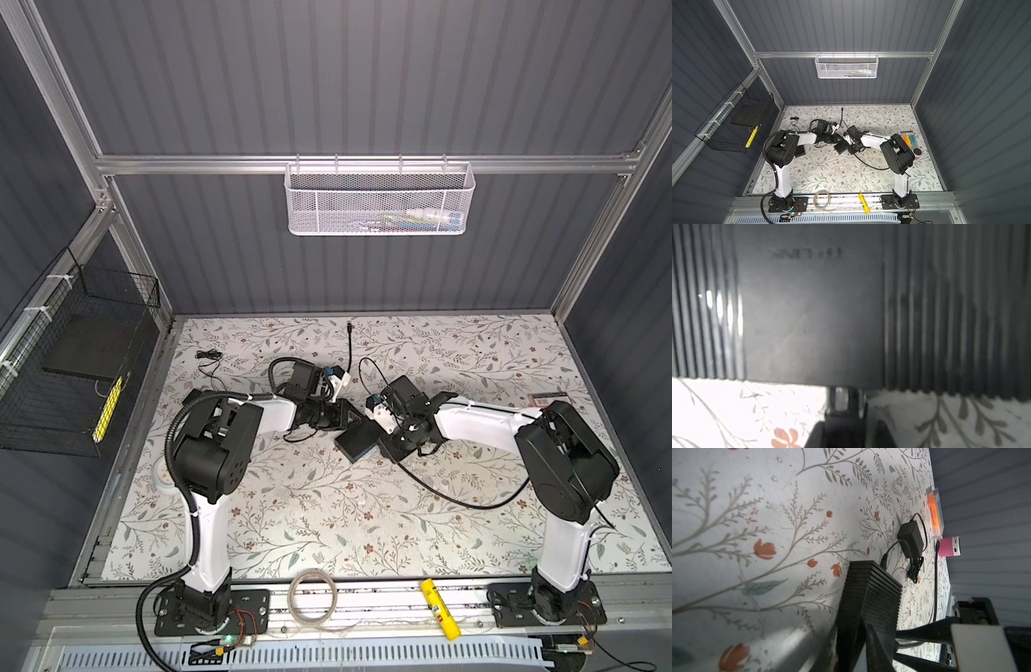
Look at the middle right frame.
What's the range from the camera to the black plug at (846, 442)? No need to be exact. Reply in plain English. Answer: The photo places the black plug at (846, 442) at a depth of 9 cm.
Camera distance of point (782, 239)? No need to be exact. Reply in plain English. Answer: Point (782, 239) lies at roughly 6 cm from the camera.
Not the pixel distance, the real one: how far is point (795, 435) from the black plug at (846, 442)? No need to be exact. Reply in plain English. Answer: The 3D distance between point (795, 435) and the black plug at (846, 442) comes to 3 cm.
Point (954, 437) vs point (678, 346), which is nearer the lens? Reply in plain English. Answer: Of the two, point (954, 437) and point (678, 346), the one nearest the camera is point (678, 346).
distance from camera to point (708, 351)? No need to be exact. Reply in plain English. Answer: Point (708, 351) sits 8 cm from the camera.
